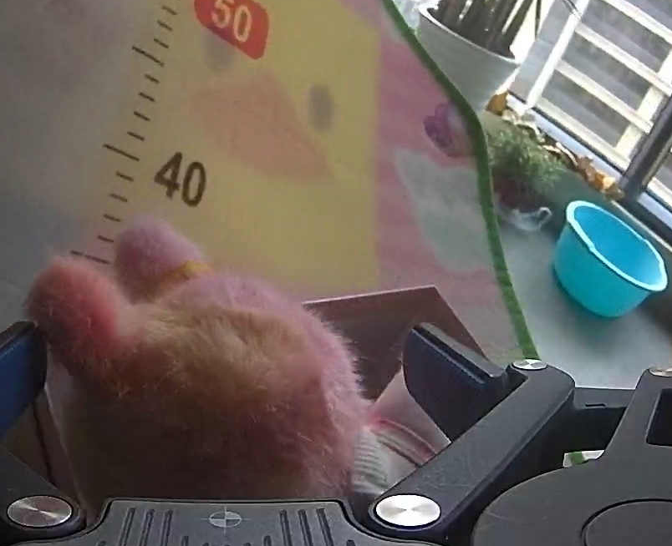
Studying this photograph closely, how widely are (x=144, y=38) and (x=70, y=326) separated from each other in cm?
19.2

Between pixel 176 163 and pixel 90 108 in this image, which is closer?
pixel 90 108

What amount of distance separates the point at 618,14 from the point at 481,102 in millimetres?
604

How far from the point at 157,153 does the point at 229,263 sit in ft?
0.233

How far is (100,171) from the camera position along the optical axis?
0.865 feet

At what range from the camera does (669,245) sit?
6.084 ft

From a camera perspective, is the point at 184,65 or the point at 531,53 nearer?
the point at 184,65

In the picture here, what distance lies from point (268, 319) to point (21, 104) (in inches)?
6.33

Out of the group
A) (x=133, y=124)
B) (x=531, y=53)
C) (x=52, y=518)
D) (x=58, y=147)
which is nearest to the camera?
(x=52, y=518)

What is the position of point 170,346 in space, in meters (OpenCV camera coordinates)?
(-0.036, 0.017, 0.134)

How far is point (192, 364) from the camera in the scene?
5.22 inches

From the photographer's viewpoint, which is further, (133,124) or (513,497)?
(133,124)

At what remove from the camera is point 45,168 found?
9.50 inches

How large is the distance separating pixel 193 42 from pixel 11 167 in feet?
0.401

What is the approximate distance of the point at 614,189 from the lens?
1.869 meters

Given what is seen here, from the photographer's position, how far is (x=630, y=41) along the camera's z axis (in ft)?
5.802

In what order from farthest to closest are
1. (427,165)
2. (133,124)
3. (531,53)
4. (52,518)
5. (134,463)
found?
(531,53) > (427,165) > (133,124) > (134,463) > (52,518)

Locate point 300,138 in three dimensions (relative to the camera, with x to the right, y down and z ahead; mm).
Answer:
(-21, -81, 369)

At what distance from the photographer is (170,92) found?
29.1 cm

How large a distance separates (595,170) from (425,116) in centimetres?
162.4

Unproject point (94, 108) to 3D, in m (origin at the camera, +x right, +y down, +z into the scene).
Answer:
(-0.107, -0.072, 0.256)

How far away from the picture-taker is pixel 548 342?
59.14 inches

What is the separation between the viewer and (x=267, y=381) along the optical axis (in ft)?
0.450
